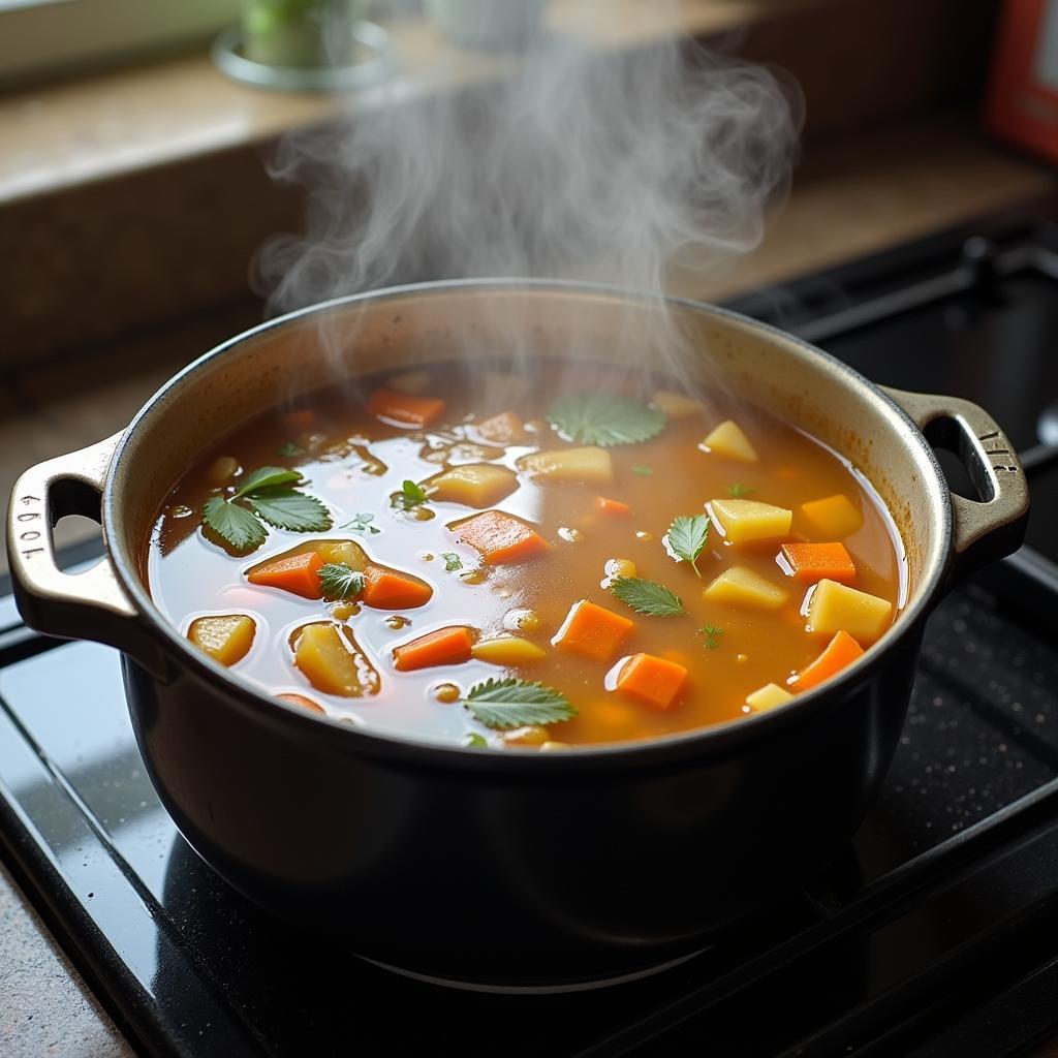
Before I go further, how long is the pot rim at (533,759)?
Estimated 20.6 cm.
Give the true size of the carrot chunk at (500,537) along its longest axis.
Maybe 3.2 cm.
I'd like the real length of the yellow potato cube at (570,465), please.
It's about 3.1 cm long.
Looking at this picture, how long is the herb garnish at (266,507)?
3.7 cm, roughly.
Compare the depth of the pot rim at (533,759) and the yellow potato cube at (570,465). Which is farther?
Probably the yellow potato cube.
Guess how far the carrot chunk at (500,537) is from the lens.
That's 66.3 cm.
